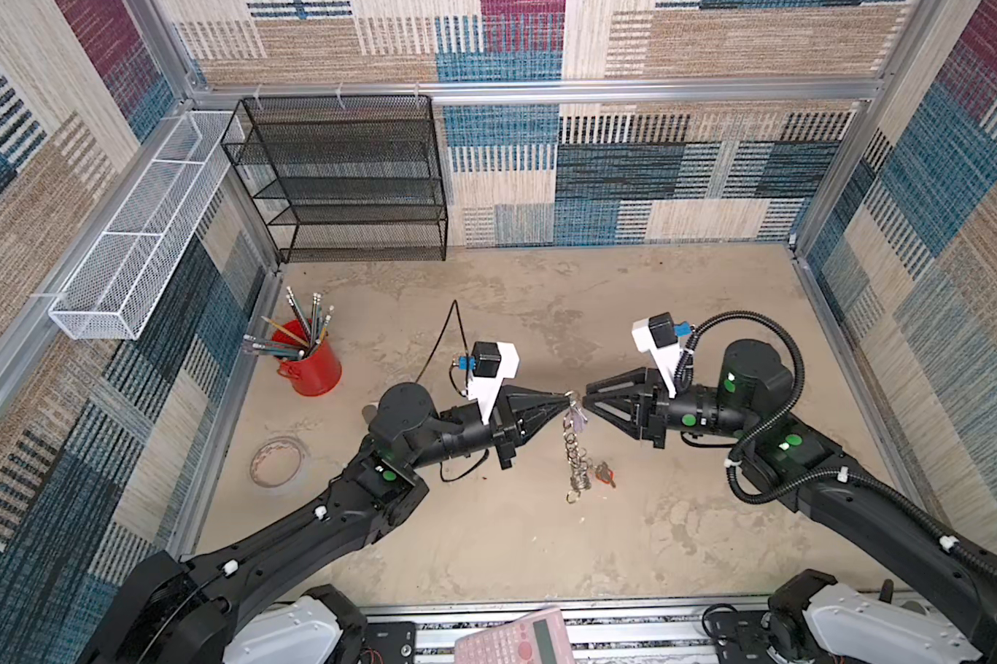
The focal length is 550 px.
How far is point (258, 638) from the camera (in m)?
0.531
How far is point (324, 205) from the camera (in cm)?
116.3
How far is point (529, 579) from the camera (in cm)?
81.4
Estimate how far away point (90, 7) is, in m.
0.745
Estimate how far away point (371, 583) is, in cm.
81.1
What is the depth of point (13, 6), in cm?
62.7
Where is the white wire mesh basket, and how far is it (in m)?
(106, 297), 0.711 m
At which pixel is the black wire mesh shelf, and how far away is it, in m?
(333, 179), 1.118 m
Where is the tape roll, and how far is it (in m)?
(275, 461), 0.931 m
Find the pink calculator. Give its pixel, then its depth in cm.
(522, 654), 73.7 cm
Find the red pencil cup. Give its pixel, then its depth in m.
(311, 361), 0.941 m
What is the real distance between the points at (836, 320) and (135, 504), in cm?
130.5
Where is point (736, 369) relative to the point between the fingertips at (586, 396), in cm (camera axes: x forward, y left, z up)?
-11.6, -14.4, 4.8
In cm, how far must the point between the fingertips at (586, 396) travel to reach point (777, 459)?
22.5
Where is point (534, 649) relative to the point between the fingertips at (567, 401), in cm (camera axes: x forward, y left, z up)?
6.2, 3.8, -34.3
